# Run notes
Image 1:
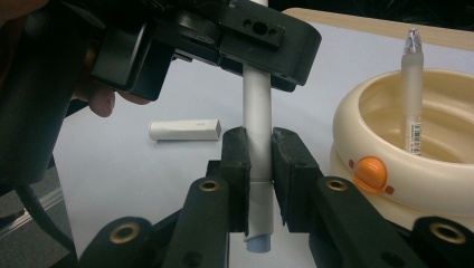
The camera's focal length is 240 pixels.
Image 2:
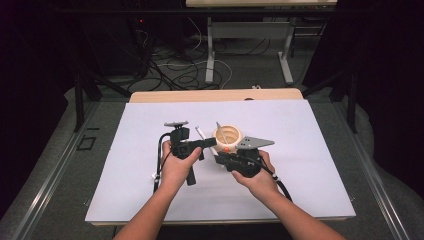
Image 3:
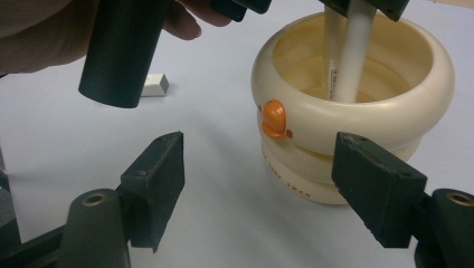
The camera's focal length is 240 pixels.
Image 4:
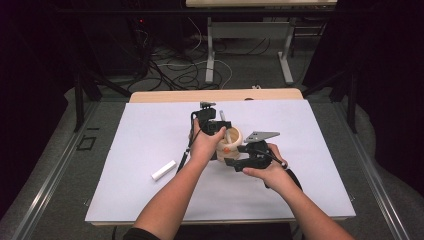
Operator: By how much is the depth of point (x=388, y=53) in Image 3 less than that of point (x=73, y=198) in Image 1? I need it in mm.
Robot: 124 millimeters
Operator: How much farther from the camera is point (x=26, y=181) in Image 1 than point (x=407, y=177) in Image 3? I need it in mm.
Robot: 44 millimeters
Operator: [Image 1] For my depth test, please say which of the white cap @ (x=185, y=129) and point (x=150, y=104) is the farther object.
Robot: point (x=150, y=104)
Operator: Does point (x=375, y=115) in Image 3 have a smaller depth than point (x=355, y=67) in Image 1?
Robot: yes
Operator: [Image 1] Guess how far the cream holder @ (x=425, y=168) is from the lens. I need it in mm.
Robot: around 112 millimeters
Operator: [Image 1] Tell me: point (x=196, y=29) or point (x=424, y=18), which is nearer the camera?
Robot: point (x=196, y=29)
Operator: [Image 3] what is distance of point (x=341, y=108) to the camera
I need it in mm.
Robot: around 106 millimeters
